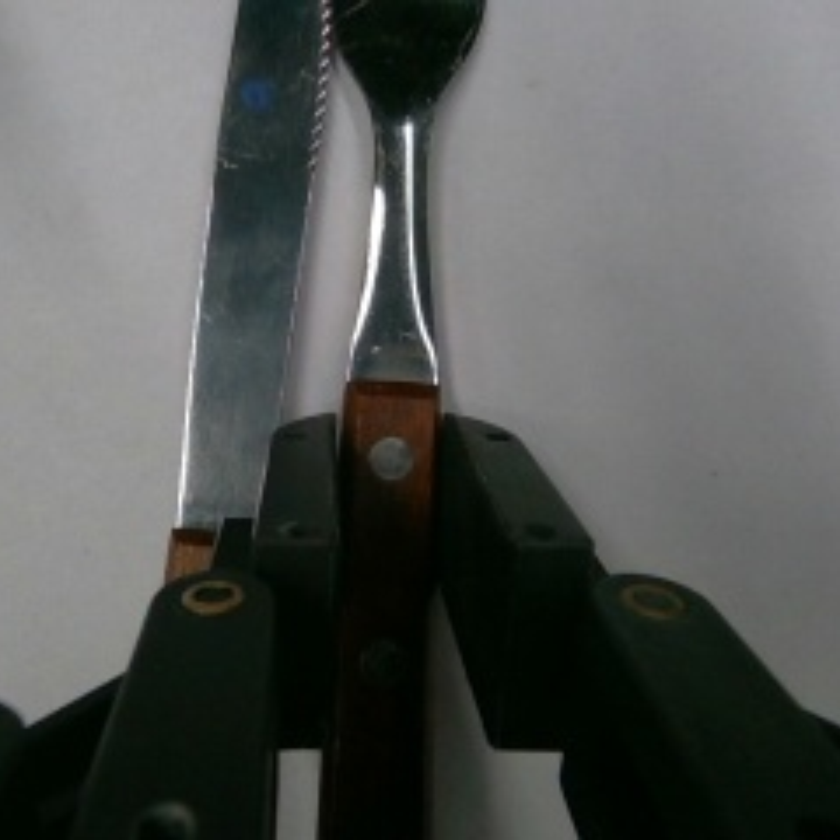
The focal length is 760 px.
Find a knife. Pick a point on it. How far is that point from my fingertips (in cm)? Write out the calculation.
Where the fingertips would meet: pixel (371, 464), depth ~ 11.2 cm
Knife: pixel (271, 113), depth ~ 11.2 cm
Ahead = object depth - fingertip depth = 11.2 - 11.2 = 0.0 cm
Right of the fingertips ~ -1.5 cm
Down from the fingertips ~ -5.2 cm
Straight-line distance = sqrt(ahead**2 + right**2 + down**2) = sqrt(0.0**2 + (-1.5)**2 + (-5.2)**2) = 5.4 cm
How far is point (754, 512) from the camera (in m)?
0.108
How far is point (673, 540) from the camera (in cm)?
10.8
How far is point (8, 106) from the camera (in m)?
0.114
